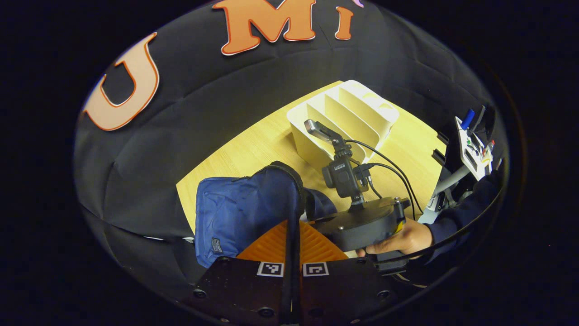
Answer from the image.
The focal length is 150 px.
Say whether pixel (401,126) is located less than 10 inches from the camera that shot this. no
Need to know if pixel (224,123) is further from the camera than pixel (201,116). yes
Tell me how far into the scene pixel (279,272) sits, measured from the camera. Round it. 2 inches
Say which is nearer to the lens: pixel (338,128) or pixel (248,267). pixel (248,267)
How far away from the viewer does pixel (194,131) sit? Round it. 17 inches
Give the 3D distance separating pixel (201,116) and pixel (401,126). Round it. 33 inches
